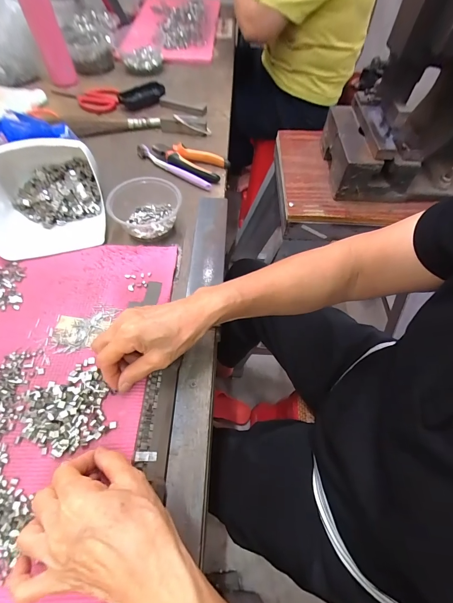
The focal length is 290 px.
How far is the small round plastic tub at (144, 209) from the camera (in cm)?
45.1
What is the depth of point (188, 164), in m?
0.535
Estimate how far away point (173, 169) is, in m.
0.536
